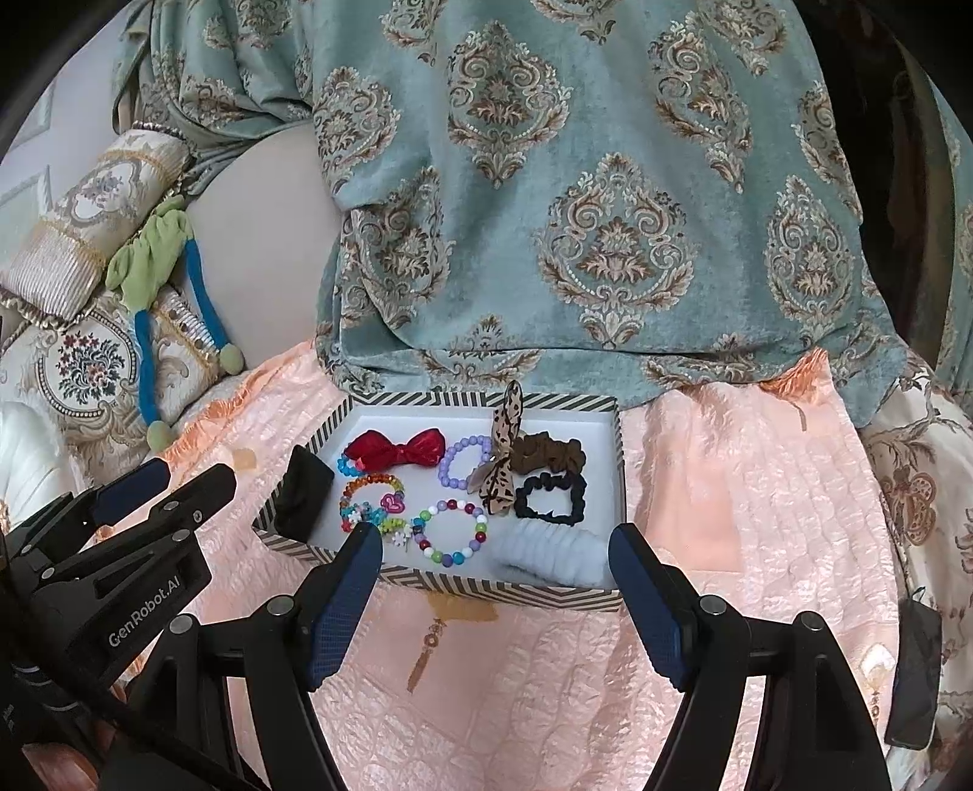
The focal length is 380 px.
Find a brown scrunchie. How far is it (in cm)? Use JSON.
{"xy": [535, 451], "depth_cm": 36.0}
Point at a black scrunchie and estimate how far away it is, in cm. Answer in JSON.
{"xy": [548, 482], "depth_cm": 33.9}
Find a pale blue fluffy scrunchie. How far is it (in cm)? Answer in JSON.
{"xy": [569, 556], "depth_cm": 24.9}
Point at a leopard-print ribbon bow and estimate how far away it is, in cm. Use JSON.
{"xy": [491, 479], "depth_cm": 33.6}
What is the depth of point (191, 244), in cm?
60.7
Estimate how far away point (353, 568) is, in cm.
9.2
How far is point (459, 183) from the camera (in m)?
0.41
